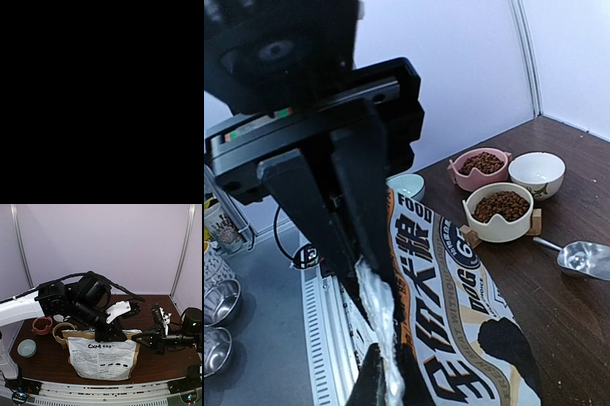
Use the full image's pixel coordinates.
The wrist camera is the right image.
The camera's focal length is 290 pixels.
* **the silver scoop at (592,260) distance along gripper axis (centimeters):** 21.3
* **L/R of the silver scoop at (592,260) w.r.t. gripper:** right
